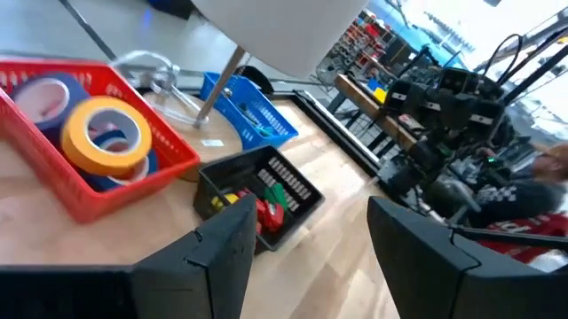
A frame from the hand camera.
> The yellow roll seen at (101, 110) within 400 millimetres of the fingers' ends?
yep
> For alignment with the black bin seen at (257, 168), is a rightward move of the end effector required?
nope
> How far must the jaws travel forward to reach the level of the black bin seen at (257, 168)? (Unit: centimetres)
29.8 centimetres
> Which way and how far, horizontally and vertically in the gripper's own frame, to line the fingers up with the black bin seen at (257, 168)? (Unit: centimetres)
left: 5.3 centimetres; down: 9.8 centimetres
